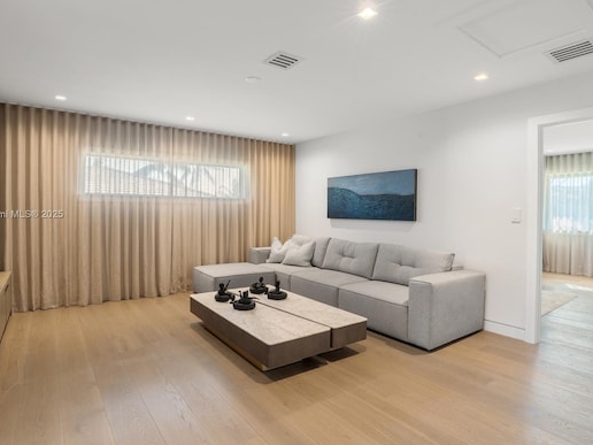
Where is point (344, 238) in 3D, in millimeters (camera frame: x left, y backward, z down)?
(-717, -5292, 241)

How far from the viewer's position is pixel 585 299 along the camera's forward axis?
5138 millimetres

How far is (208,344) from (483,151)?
3378mm

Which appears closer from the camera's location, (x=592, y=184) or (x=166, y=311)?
(x=166, y=311)

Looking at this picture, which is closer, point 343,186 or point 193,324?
point 193,324

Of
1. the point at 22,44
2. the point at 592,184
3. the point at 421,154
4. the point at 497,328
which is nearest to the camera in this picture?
the point at 22,44

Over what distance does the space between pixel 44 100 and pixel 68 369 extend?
2.88m

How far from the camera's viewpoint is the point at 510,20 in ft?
7.08

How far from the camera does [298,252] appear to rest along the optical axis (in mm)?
5172

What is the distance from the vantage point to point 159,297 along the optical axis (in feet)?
15.5

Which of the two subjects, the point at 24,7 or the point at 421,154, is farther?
the point at 421,154

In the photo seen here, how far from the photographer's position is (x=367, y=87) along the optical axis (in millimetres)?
3354

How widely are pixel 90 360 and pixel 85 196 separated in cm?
230

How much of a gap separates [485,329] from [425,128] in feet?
7.67

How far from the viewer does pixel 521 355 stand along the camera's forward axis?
10.0 ft

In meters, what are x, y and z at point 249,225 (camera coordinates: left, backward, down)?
(0.78, -5.68, 0.05)

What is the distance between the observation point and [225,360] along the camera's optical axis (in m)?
2.80

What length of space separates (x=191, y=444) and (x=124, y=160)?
3.77m

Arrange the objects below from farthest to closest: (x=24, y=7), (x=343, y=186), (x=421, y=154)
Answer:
(x=343, y=186), (x=421, y=154), (x=24, y=7)

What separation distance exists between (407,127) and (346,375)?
3.12 meters

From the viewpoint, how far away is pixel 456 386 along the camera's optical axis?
2.48 m

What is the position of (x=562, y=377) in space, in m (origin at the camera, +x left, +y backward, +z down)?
(-1.97, -2.67, 1.15)

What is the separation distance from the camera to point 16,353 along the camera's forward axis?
281 centimetres
